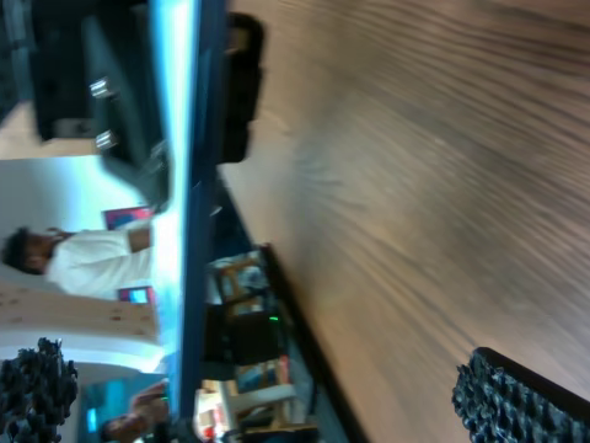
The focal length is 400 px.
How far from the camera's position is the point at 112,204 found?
3.43m

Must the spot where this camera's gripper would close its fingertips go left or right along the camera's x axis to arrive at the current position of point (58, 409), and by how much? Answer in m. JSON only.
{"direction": "left", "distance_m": 0.047}

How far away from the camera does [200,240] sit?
102mm

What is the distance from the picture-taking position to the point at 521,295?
0.19 m

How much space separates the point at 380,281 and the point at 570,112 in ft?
0.60

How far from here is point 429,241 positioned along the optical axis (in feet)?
0.83

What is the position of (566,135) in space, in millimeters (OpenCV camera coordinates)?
(108, -34, 164)

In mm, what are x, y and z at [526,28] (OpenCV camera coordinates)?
(99, -83, 174)

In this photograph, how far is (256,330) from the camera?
482mm

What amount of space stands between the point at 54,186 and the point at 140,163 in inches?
146.08

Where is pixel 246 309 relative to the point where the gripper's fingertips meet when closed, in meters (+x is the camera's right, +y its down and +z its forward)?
(-0.061, 0.084, 0.442)

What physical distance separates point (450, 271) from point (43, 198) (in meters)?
3.73

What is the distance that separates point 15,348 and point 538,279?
0.39 m

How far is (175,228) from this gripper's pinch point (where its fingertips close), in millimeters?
46

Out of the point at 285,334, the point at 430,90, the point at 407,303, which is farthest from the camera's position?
the point at 285,334

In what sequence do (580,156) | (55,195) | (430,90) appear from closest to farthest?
1. (580,156)
2. (430,90)
3. (55,195)

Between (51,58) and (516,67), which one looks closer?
(51,58)

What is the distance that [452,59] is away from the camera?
216mm

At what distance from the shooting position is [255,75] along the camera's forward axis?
187 millimetres

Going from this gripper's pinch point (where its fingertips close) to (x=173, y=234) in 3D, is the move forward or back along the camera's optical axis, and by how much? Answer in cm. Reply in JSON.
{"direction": "forward", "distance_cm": 1.9}

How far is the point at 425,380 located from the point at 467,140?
0.529 ft

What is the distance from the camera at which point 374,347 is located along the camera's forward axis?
33.7cm

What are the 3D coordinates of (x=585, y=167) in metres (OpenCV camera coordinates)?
(0.112, -0.021, 0.159)

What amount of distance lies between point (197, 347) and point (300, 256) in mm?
367

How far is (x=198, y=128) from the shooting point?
0.09 meters

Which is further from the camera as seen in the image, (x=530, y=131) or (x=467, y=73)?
(x=467, y=73)

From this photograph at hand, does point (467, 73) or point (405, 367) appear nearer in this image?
point (467, 73)
